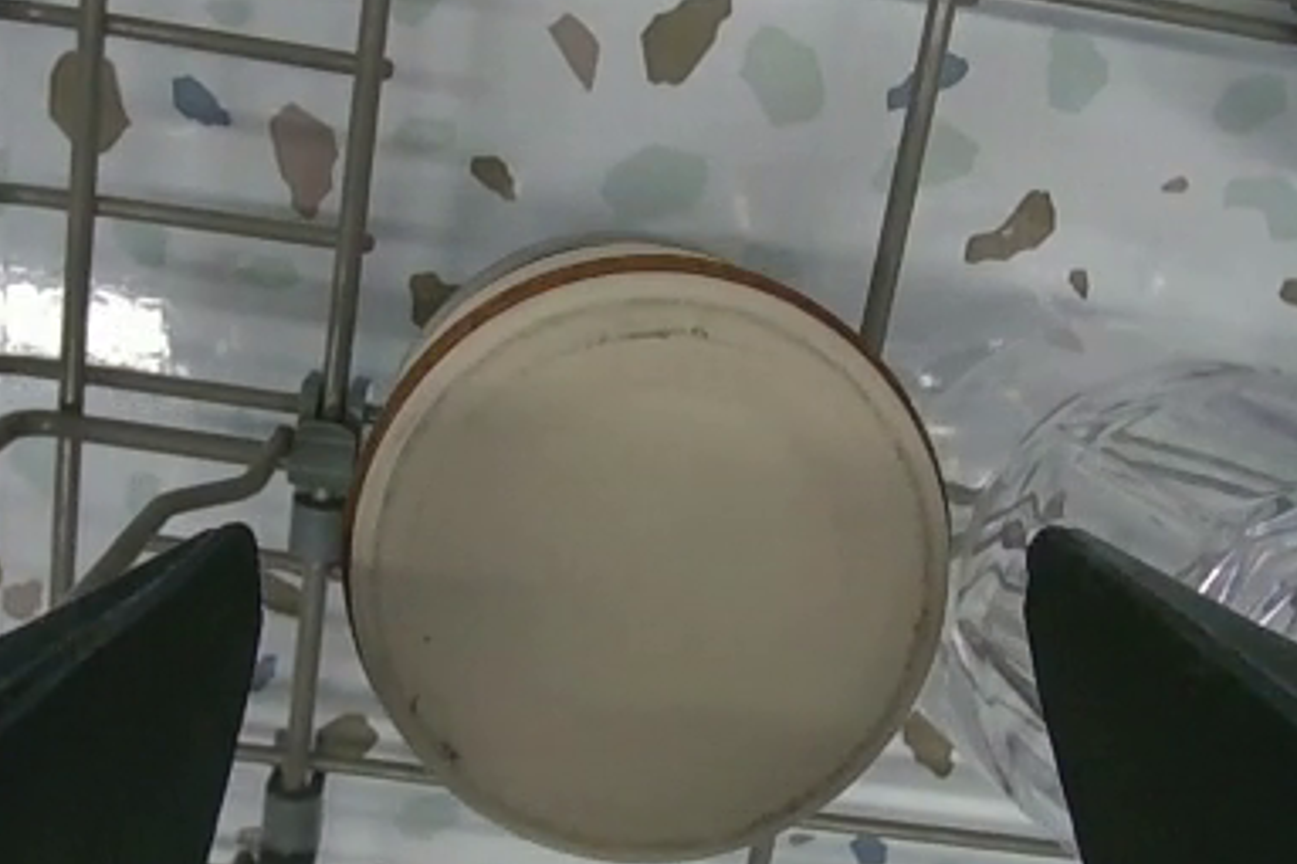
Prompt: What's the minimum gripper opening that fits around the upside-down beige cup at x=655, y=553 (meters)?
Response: ~0.064m

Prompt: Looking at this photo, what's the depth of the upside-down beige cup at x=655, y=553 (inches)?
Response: ~5.5in

